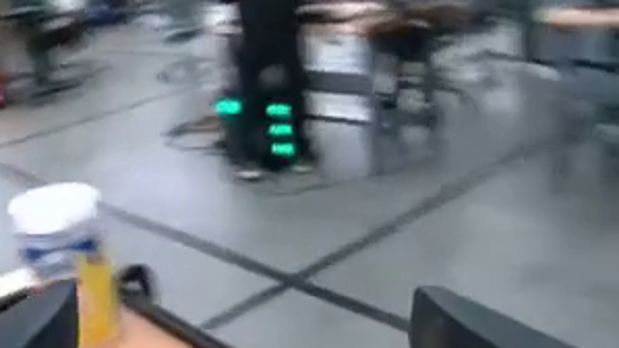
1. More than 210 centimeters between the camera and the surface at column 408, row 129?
Yes.
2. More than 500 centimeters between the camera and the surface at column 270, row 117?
No.
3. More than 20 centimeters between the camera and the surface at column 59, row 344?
No.
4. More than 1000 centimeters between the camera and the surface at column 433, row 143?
No.
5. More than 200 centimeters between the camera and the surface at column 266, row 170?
Yes.
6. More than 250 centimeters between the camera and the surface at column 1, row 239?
Yes.
